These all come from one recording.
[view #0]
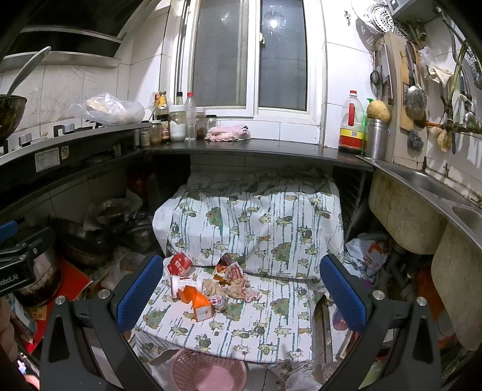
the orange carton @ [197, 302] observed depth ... 18.0 in
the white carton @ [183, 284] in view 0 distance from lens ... 20.8 in
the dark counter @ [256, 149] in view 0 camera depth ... 20.7 in
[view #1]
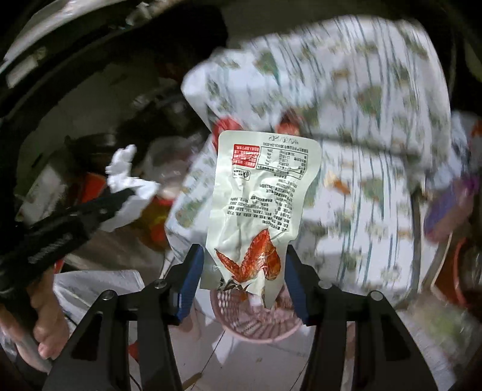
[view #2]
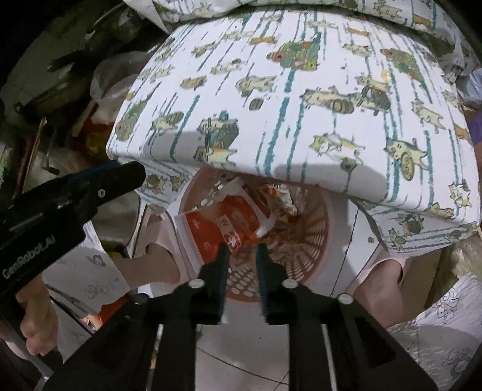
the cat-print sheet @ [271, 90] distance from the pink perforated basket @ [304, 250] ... 11.4 in
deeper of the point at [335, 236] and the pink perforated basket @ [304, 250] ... the point at [335, 236]
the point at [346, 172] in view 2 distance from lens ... 4.9 in
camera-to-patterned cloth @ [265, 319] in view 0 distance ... 19.4 in
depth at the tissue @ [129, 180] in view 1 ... 6.0 in
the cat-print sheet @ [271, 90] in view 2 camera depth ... 6.4 in
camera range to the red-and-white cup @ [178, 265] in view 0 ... 24.6 in
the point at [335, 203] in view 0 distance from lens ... 21.2 in
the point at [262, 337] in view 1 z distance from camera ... 13.3 in
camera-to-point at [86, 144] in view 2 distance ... 15.8 in
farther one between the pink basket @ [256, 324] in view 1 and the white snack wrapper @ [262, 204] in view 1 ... the pink basket
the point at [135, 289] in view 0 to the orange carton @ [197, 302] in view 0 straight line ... 17.9 in
